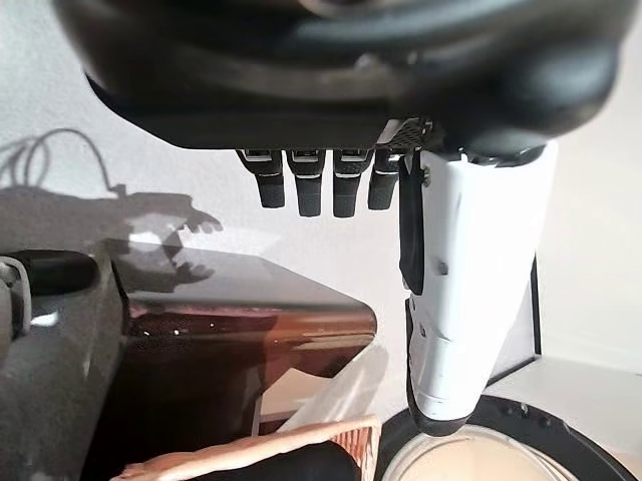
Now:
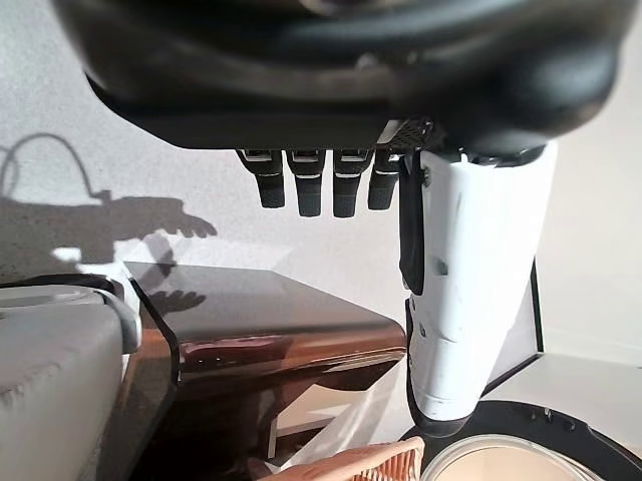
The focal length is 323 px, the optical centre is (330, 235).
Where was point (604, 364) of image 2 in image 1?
[601, 370]
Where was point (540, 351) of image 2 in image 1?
[537, 353]
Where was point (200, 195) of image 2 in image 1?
[207, 193]
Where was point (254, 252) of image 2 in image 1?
[256, 246]
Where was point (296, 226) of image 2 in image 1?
[297, 226]
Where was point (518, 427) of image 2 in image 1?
[493, 420]
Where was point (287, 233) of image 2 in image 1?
[289, 230]
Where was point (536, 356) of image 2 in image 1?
[532, 358]
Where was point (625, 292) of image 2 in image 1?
[626, 299]
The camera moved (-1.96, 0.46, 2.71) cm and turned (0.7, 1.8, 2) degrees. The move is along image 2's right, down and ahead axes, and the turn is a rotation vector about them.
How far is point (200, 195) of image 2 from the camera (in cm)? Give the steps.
Match in image 1: (207, 193)
Lens distortion: small
With the camera's turn undone = (207, 193) rotated by (-0.7, -1.8, -2) degrees = (194, 201)
Shift in x = 194 - 200 = -6 px, too small to triangulate
Estimated depth ≈ 49.4 cm
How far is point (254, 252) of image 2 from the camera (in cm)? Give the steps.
Match in image 1: (256, 246)
Lens distortion: small
With the camera's turn undone = (256, 246) rotated by (-0.7, -1.8, -2) degrees = (246, 253)
Shift in x = 246 - 254 = -8 px, too small to triangulate
Estimated depth ≈ 53.9 cm
